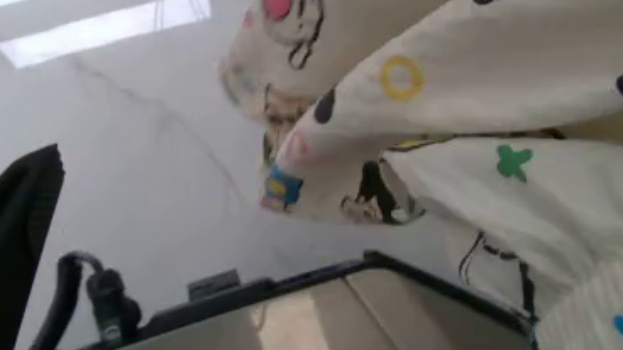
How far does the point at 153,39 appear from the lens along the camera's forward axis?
604 millimetres

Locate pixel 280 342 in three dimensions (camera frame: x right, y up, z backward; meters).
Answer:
(-0.022, -0.111, -0.368)

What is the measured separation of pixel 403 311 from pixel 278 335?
3.36 inches

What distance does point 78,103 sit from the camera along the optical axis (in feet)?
1.907

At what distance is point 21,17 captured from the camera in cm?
57.6

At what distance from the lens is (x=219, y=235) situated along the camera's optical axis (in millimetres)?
601

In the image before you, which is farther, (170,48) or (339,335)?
(170,48)

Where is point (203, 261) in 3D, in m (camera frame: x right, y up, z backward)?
(-0.119, -0.094, -0.594)

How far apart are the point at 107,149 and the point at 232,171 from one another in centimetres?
14.1

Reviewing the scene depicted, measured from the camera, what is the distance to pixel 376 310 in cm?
38.0

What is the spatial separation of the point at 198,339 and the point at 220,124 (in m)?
0.303

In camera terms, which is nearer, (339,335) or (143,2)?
(339,335)

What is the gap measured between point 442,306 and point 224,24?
0.396m

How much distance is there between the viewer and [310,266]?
2.032 feet

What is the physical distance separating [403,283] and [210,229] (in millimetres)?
276

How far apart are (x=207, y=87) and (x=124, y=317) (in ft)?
1.026

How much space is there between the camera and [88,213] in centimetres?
57.3

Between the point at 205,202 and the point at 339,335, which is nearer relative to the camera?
the point at 339,335

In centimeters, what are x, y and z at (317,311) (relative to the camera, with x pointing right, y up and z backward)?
(0.2, -9.1, -37.4)

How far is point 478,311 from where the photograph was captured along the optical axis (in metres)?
0.397

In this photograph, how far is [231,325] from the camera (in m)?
0.364
